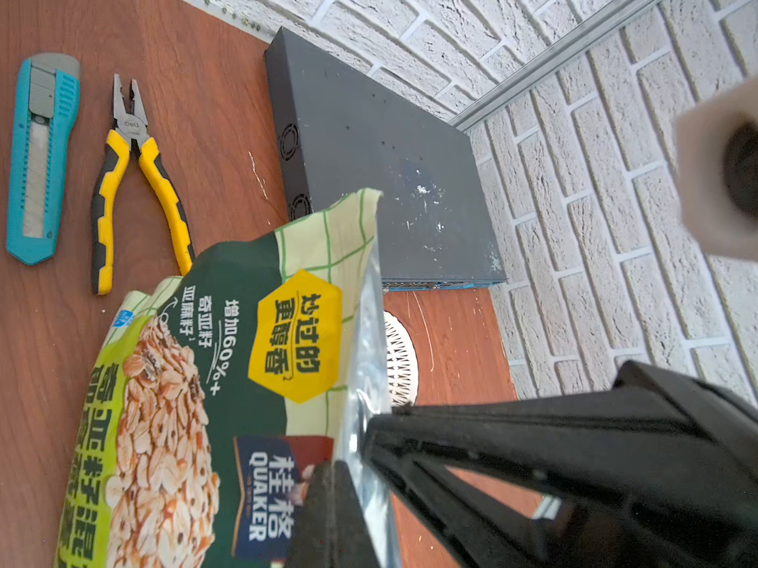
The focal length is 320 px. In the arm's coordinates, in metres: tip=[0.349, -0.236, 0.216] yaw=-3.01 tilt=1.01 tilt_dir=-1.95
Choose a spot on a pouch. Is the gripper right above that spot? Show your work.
Pouch: pixel (229, 391)
Spot straight below the gripper: (289, 464)
Gap right in the image ≈ -0.013 m
Gap up in the image ≈ 0.024 m
Image right, in the arm's axes = (cos(yaw), sin(yaw)) = (cos(-3.01), sin(-3.01)) = (-0.991, -0.131)
Image up, in the arm's axes = (-sin(yaw), cos(yaw)) = (0.131, -0.991)
Move = gap right · image right + gap up · image up = -0.013 · (-0.991, -0.131) + 0.024 · (0.131, -0.991) = (0.016, -0.022) m
Target = tip + move = (0.349, -0.236) + (0.016, -0.022) = (0.365, -0.258) m
Length of the move = √(0.016² + (-0.022)²) = 0.027 m
Lined up (within 0.02 m)? 0.027 ≥ 0.02, so no
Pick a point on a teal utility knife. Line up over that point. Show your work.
Teal utility knife: pixel (40, 157)
Spot straight below the gripper: (289, 464)
Gap right in the image ≈ -0.118 m
Gap up in the image ≈ 0.179 m
Image right, in the arm's axes = (cos(yaw), sin(yaw)) = (cos(-3.01), sin(-3.01)) = (-0.991, -0.131)
Image up, in the arm's axes = (-sin(yaw), cos(yaw)) = (0.131, -0.991)
Move = gap right · image right + gap up · image up = -0.118 · (-0.991, -0.131) + 0.179 · (0.131, -0.991) = (0.140, -0.162) m
Target = tip + move = (0.349, -0.236) + (0.140, -0.162) = (0.489, -0.398) m
Length of the move = √(0.140² + (-0.162)²) = 0.214 m
Lined up before the move (within 0.02 m)? 0.214 ≥ 0.02, so no
